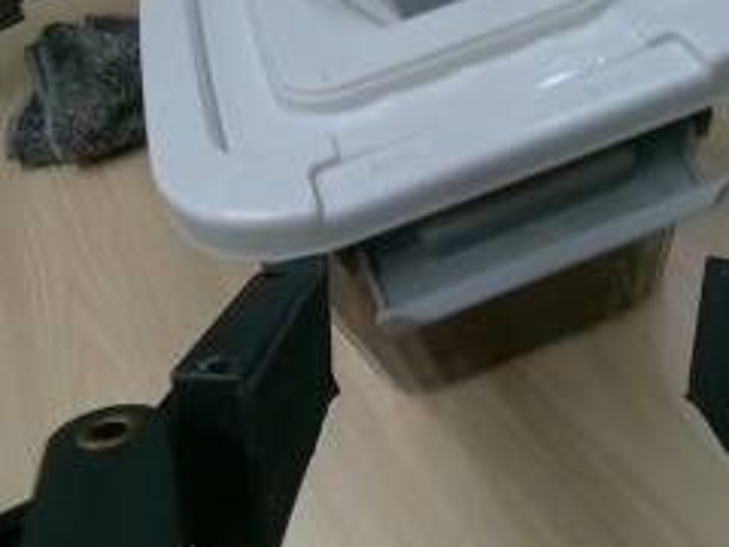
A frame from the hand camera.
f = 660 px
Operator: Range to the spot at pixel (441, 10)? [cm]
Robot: Looks like 17.6 cm.
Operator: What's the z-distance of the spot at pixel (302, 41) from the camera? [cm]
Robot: Roughly 18.4 cm.
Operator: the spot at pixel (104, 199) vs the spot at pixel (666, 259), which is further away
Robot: The farther one is the spot at pixel (104, 199).
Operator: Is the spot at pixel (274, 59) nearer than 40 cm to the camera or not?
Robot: Yep.
